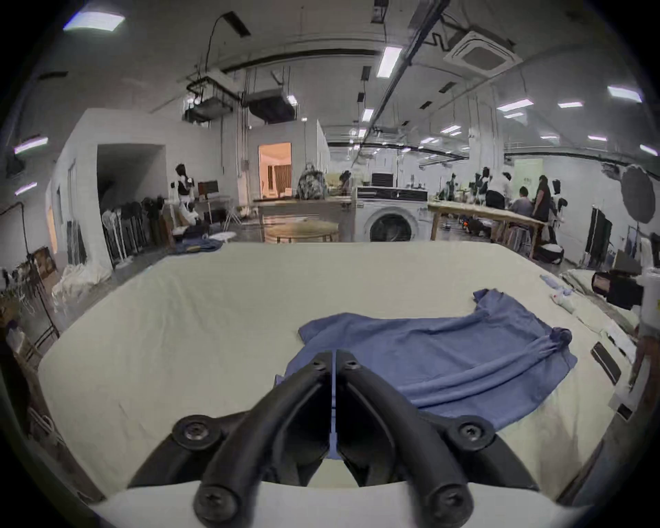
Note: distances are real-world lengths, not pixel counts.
**Work out how far the point at column 489, row 224 is from the point at column 310, row 197. Round it.**
Roughly 404 cm

**Give me the direct distance from the point at column 341, row 266 to the point at column 219, row 278. Round it.**
Roughly 45 cm

**distance camera the point at column 341, row 266
Round it.**
Roughly 73 cm

**Estimate the real-world distance between the point at column 239, row 328 and the point at column 386, row 275. Round it.**
Roughly 48 cm

**Can you tell if the point at column 219, row 278 is more than 40 cm away from the camera? Yes or no?**
Yes

**closer to camera: the point at column 239, row 328 or the point at column 229, row 202?**
The point at column 239, row 328

**Which is more close to camera, the point at column 386, row 275 or the point at column 489, row 224?**
The point at column 386, row 275

**What's the distance to the point at column 310, row 197 from the camera position? Round it.**
Roughly 163 cm

